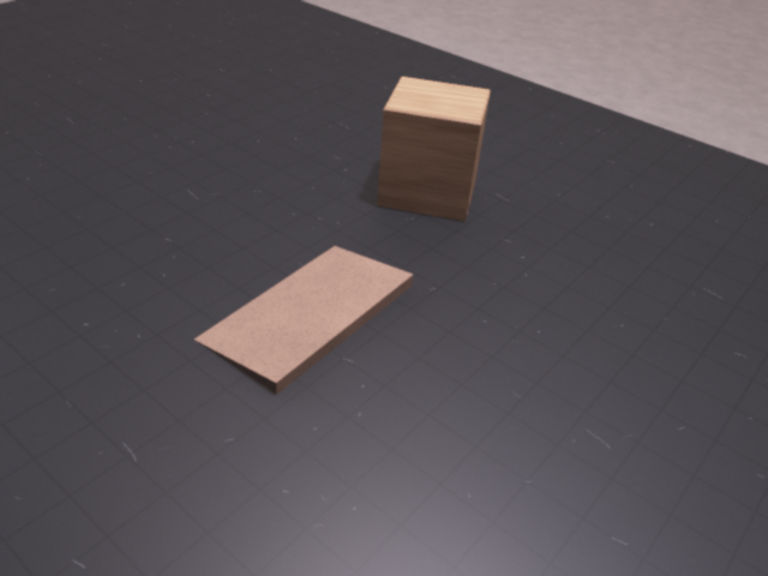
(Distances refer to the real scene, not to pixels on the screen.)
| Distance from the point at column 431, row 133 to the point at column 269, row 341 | 7.3 in |
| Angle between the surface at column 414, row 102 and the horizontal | 0 degrees |
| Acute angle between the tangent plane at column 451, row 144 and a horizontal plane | 90 degrees |
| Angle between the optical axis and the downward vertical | 51 degrees |
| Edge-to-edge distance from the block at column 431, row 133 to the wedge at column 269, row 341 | 2.3 in |
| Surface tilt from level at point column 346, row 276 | 8 degrees |
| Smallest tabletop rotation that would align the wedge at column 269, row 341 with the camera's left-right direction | 53 degrees |
